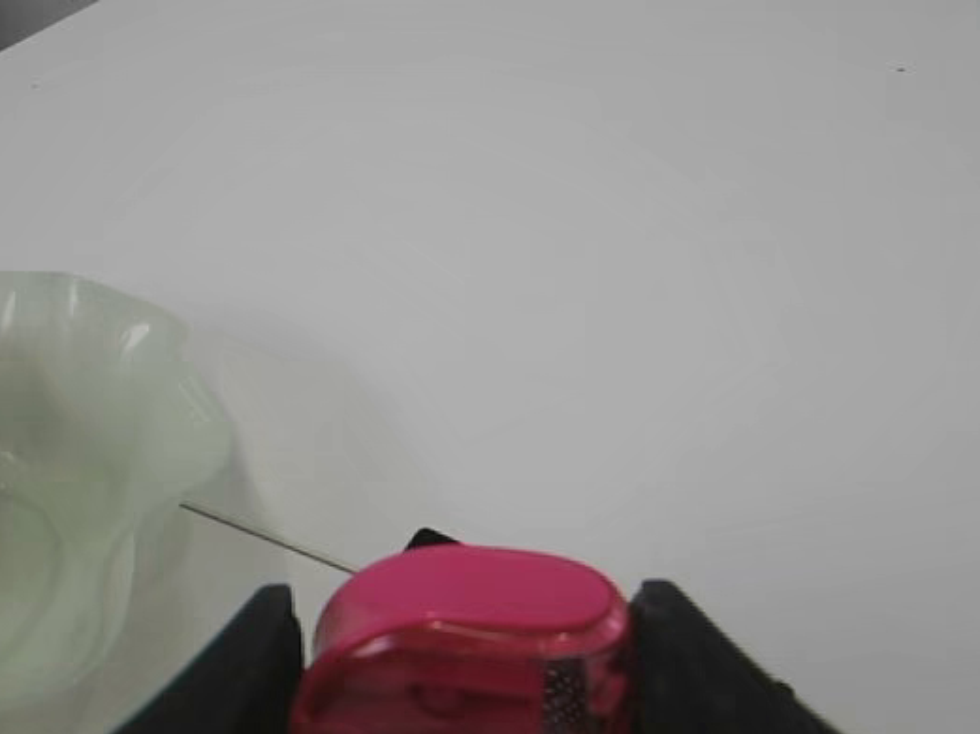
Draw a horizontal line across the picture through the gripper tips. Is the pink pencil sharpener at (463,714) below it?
yes
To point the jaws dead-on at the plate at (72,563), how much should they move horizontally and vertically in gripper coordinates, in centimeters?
12.9 cm left / 10.3 cm down
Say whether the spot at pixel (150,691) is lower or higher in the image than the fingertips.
lower
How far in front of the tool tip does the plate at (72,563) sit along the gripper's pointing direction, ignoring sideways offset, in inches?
6.7 in
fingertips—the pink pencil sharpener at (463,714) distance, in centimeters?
2.1 cm
